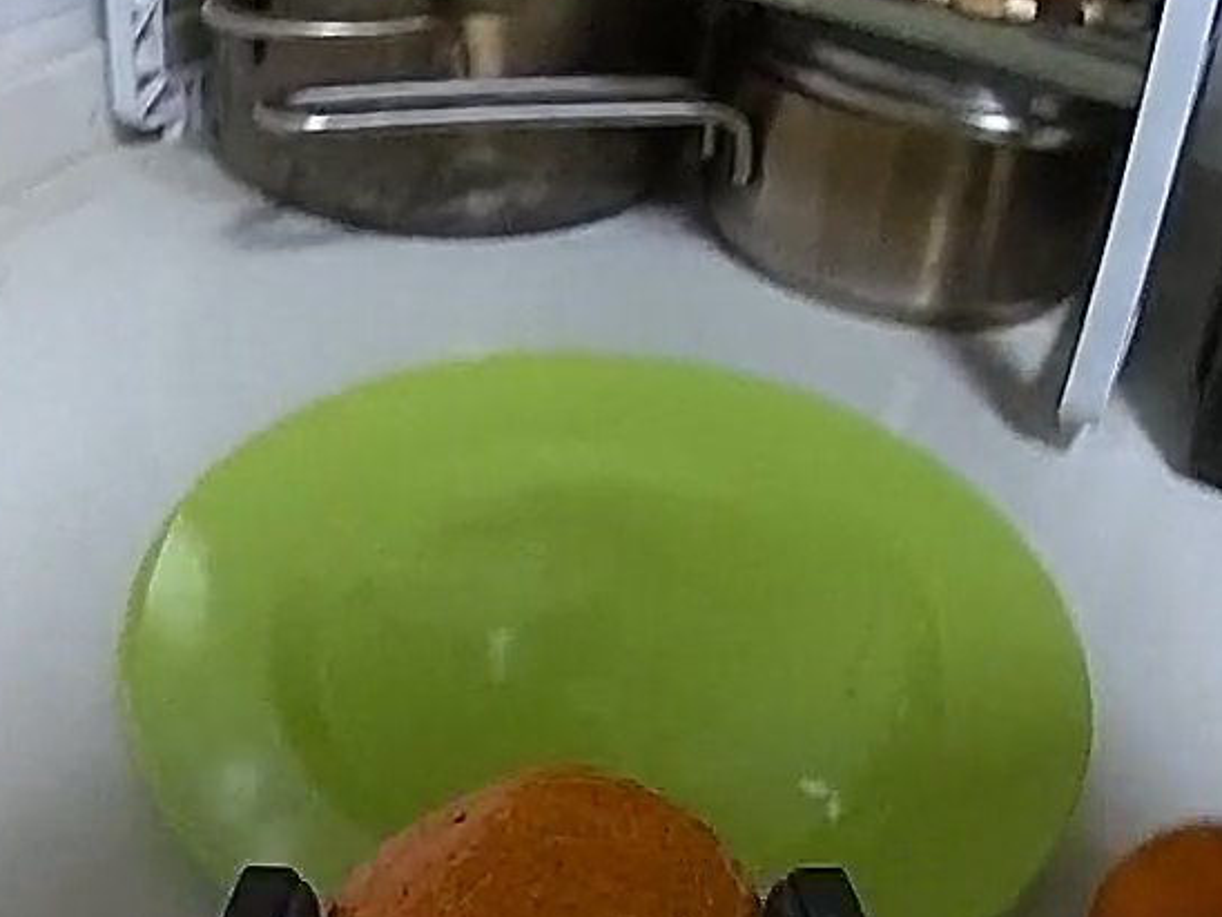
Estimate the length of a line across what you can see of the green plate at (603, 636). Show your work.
Actual size ≈ 22.1 cm
Edges: (136, 575), (1094, 712)
Size in pixels = √((1094 − 136)² + (712 − 575)²) = 968 px
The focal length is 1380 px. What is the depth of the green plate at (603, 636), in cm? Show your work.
Depth = focal length × actual size ÷ size in pixels = 1380 × 22.1 ÷ 968 = 31.5 cm
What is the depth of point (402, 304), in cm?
45.2
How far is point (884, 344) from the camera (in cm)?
45.5
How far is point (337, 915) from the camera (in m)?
0.110
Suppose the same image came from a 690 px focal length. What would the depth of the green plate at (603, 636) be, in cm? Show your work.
Depth = focal length × actual size ÷ size in pixels = 690 × 22.1 ÷ 968 = 15.8 cm
